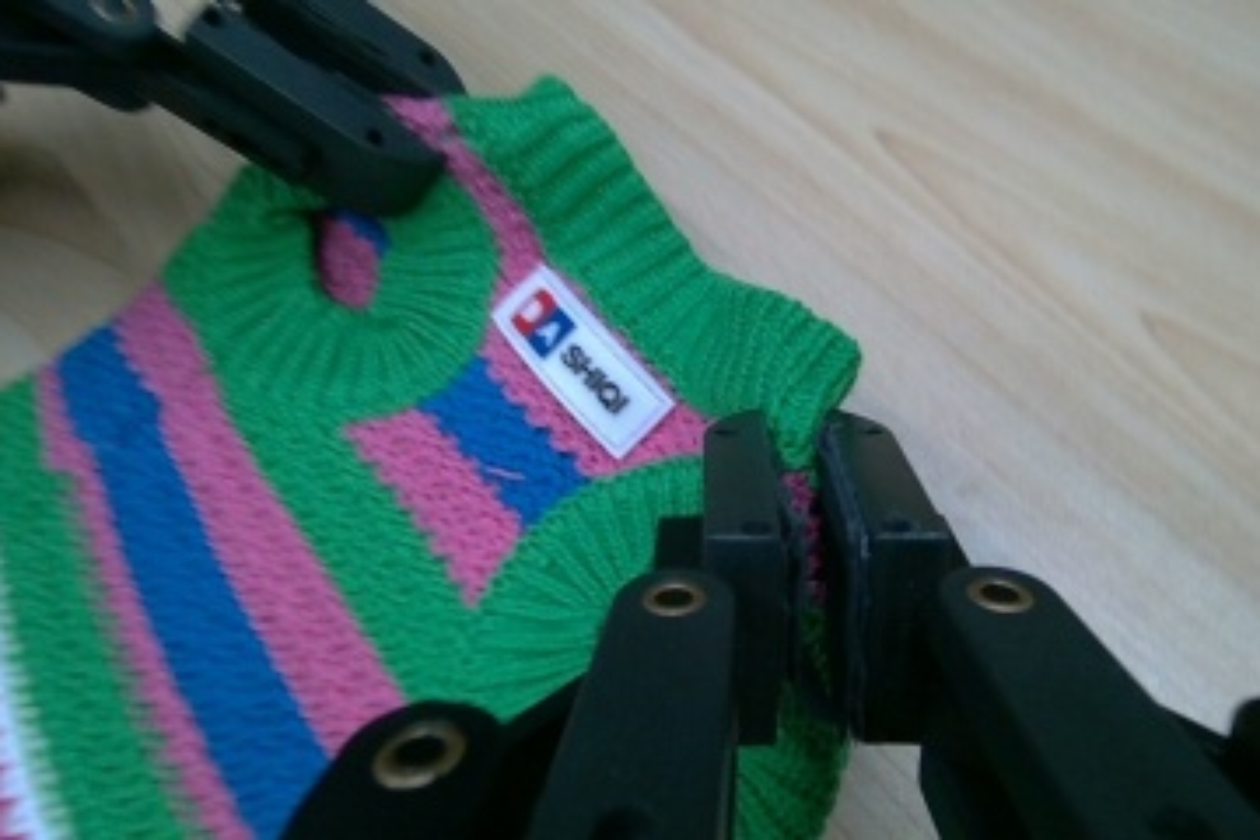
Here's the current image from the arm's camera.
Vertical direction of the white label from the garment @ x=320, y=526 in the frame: up
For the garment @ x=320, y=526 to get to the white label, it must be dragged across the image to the right.
